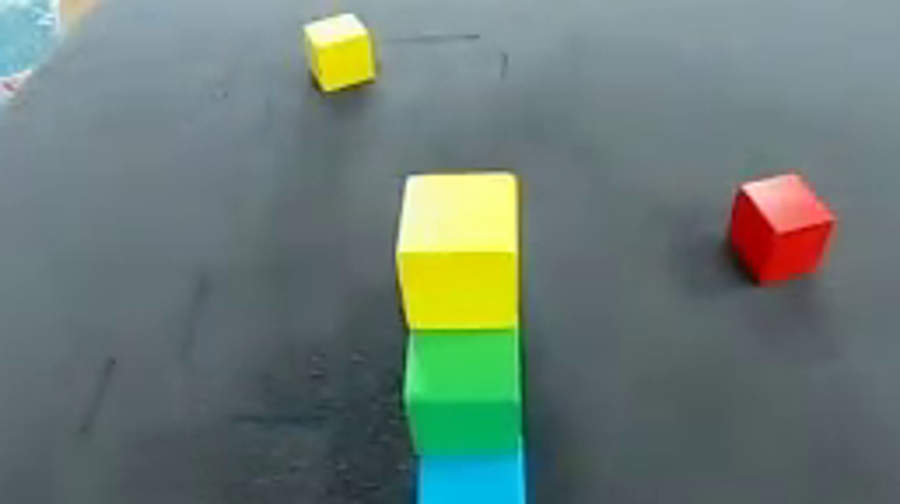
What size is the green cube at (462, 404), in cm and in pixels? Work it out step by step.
Actual span: about 3.4 cm
Opposite edges: (462, 334), (462, 453)
Span in pixels = 453 - 334 = 119 px
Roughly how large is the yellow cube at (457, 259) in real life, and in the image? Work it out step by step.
Actual span: about 4.2 cm
Opposite edges: (457, 176), (457, 327)
Span in pixels = 327 - 176 = 151 px
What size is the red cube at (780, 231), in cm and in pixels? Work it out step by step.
Actual span: about 4.2 cm
Opposite edges: (780, 176), (780, 278)
Span in pixels = 278 - 176 = 102 px
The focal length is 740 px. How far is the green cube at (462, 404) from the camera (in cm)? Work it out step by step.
Depth = focal length * actual span / span in pixels = 740 * 3.4 / 119 = 21.1 cm
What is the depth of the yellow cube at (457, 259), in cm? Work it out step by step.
Depth = focal length * actual span / span in pixels = 740 * 4.2 / 151 = 20.6 cm
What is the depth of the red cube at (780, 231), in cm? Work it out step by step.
Depth = focal length * actual span / span in pixels = 740 * 4.2 / 102 = 30.5 cm
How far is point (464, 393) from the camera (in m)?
0.19
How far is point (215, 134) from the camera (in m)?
0.37
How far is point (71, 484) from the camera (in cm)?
22.2
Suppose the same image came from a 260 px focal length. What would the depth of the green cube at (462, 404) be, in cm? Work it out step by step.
Depth = focal length * actual span / span in pixels = 260 * 3.4 / 119 = 7.4 cm
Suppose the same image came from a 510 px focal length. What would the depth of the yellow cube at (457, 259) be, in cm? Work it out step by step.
Depth = focal length * actual span / span in pixels = 510 * 4.2 / 151 = 14.2 cm
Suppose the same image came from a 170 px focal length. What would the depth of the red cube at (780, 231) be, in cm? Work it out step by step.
Depth = focal length * actual span / span in pixels = 170 * 4.2 / 102 = 7.0 cm
